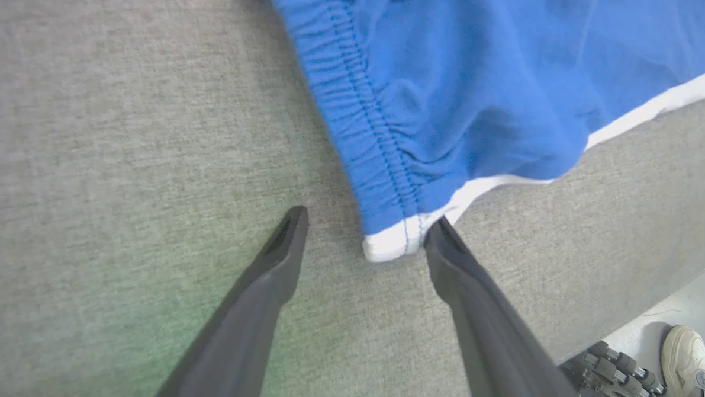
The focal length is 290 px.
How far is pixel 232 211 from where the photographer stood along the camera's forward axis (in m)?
0.094

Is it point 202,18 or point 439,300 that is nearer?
point 202,18

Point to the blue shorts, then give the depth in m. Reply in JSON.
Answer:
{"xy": [478, 92], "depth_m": 0.104}

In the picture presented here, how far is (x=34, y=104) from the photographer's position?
79 millimetres

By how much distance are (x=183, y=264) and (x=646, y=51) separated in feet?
0.765

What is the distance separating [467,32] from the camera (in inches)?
4.11

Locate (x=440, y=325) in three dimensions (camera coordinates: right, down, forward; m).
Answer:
(0.036, 0.052, 0.118)

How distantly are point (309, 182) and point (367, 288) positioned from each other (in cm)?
4.5

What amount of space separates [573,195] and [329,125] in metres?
0.125

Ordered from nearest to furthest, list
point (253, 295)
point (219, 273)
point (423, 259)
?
point (253, 295) → point (219, 273) → point (423, 259)

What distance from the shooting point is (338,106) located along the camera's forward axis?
0.306 feet

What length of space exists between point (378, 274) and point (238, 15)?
0.342 feet

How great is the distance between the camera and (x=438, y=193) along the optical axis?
99 millimetres

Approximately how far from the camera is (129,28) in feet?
0.286

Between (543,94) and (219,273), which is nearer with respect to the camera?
(219,273)

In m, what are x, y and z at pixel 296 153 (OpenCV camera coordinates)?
(-0.019, -0.016, 0.100)

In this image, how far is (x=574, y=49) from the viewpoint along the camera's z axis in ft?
0.410

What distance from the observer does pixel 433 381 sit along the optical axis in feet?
0.392
